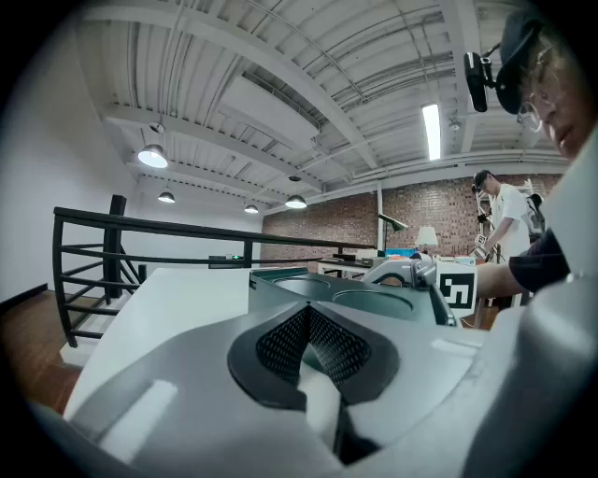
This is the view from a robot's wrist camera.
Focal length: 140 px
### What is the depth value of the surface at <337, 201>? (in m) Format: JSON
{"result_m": 3.580}

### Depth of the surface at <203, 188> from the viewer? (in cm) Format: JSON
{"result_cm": 402.1}

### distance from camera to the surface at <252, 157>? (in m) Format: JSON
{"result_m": 2.404}

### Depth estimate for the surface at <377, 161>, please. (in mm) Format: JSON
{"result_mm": 2373}

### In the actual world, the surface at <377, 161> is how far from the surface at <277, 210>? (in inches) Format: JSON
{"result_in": 141.7}

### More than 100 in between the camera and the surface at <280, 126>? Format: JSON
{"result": false}

